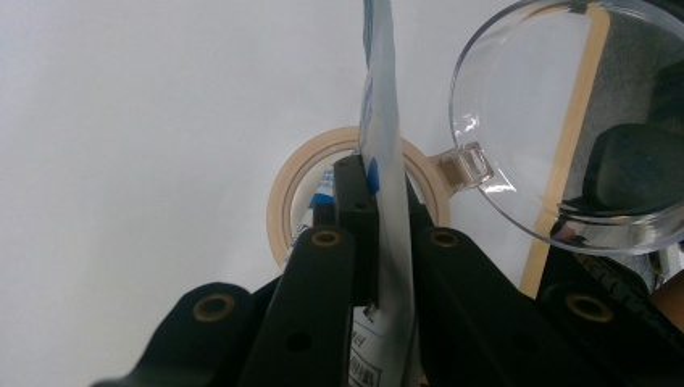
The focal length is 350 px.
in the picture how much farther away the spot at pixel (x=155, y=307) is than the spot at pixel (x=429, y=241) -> 6 inches.
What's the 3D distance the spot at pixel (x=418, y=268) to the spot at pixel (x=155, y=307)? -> 8 inches.
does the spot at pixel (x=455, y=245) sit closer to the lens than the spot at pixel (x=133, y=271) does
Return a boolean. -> True
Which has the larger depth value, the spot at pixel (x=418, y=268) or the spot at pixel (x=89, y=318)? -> The spot at pixel (x=89, y=318).
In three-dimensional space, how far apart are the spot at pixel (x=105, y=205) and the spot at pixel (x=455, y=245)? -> 9 inches.
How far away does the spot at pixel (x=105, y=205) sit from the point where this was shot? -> 9 inches.
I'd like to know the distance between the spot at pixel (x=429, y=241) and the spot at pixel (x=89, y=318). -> 9 inches.
